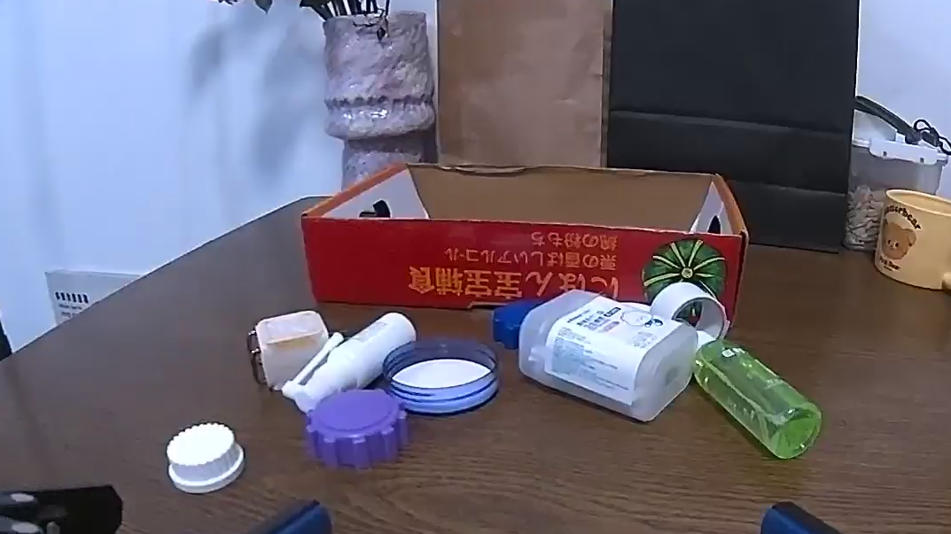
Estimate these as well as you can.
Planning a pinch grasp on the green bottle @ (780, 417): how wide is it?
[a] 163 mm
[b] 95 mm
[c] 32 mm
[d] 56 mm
c
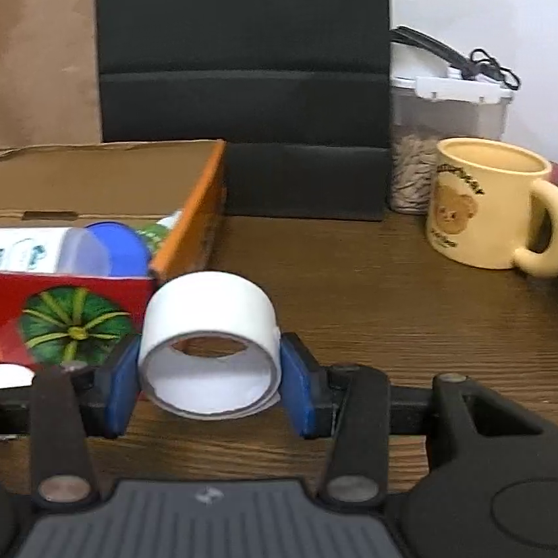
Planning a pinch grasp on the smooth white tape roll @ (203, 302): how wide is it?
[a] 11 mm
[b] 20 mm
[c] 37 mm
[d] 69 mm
c
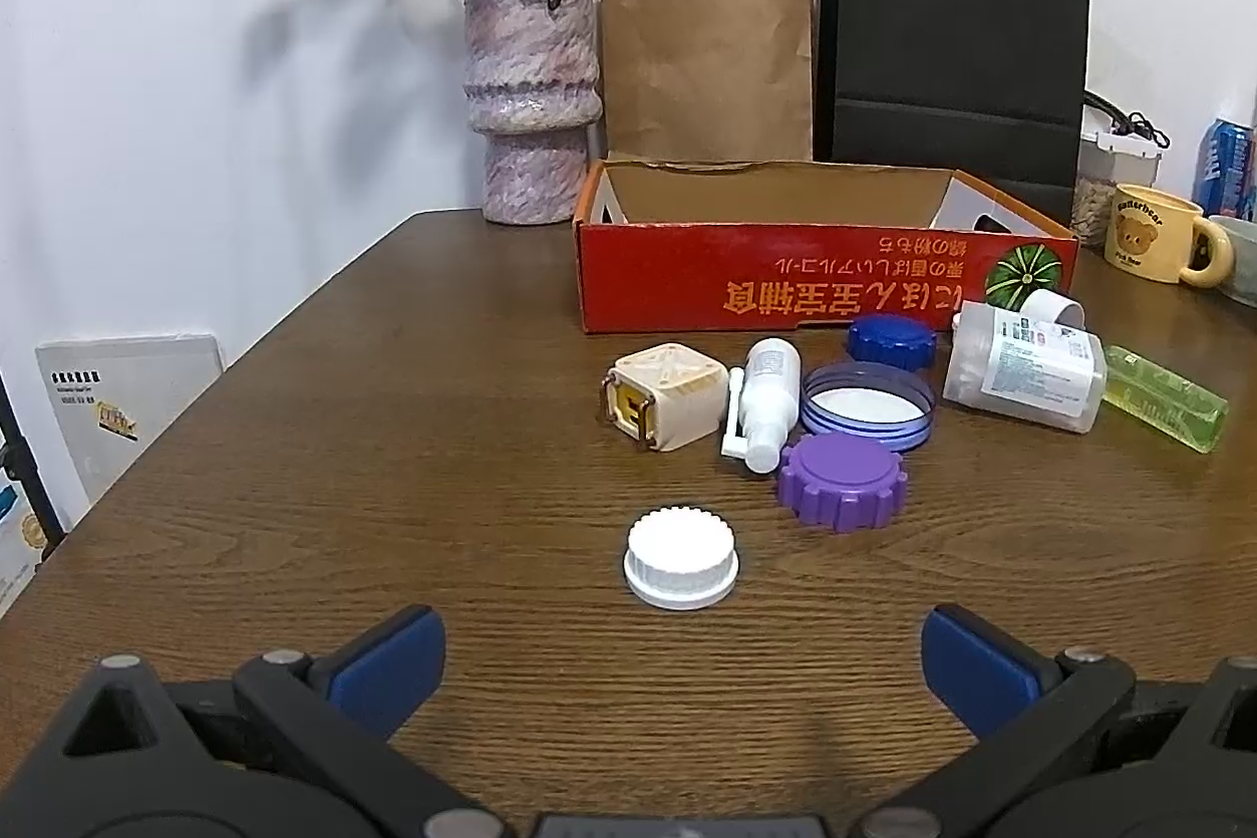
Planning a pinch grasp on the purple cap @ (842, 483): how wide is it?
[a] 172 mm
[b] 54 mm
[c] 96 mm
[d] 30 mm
b
